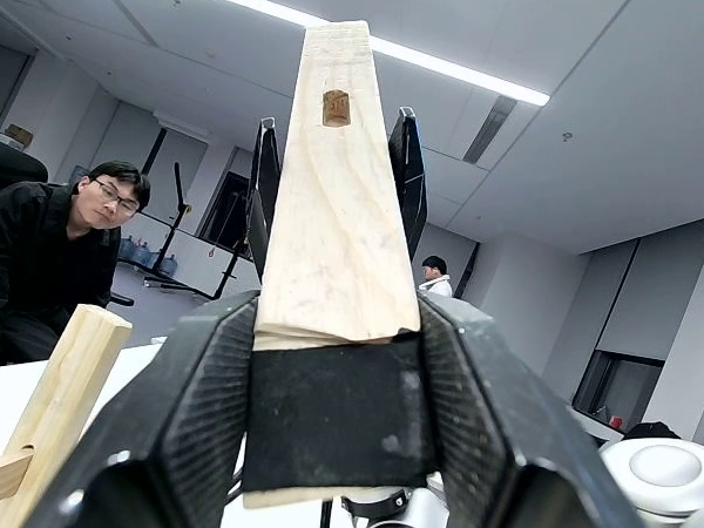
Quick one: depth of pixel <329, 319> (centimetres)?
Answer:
It's 8.1 centimetres away.
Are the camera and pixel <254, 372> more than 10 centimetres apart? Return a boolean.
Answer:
False
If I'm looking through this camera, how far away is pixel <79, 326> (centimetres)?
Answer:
Somewhere near 25.7 centimetres.
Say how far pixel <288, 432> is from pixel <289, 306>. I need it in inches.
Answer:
Estimated: 1.1 inches.
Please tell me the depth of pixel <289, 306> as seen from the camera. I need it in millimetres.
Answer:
About 83 millimetres.
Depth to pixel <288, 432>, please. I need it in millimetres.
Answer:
It's 74 millimetres away.
